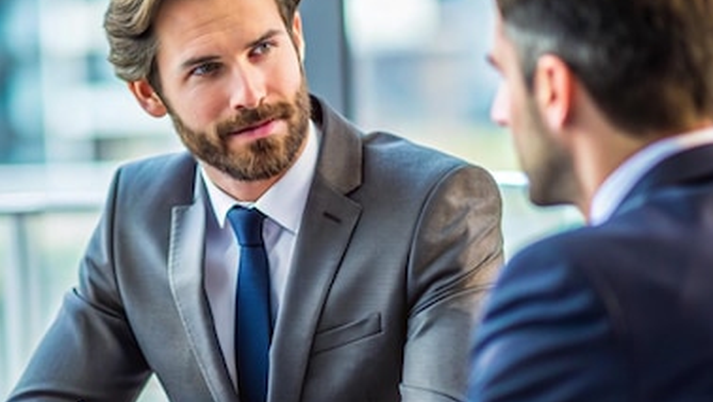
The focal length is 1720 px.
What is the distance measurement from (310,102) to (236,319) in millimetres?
386

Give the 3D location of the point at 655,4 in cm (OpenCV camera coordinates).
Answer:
(29, -19, 165)

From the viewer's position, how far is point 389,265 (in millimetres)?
2632

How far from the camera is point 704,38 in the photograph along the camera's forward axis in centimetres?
168

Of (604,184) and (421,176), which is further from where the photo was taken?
(421,176)

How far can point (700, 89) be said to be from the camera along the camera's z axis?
5.53 ft

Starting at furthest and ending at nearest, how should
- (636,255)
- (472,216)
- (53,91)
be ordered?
(53,91)
(472,216)
(636,255)

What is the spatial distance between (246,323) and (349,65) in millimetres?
2105

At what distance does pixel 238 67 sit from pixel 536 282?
1.25 m

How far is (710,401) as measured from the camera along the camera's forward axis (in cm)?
153

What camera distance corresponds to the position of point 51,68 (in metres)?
4.57

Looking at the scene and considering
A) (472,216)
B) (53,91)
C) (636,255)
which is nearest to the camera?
(636,255)

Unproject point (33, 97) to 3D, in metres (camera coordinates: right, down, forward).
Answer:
(-0.86, -0.27, 4.53)

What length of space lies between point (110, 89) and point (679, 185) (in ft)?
10.4

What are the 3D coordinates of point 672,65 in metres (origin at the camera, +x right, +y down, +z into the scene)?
(0.31, -0.13, 1.67)

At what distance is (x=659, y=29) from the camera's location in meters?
1.66

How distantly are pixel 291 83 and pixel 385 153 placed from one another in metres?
0.19

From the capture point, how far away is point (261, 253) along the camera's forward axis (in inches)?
107

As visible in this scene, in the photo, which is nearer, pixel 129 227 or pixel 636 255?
pixel 636 255

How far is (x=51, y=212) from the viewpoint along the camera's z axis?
4.61 m

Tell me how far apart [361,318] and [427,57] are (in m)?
2.35

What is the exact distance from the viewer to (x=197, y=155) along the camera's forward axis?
2809 millimetres

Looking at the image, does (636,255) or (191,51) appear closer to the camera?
(636,255)
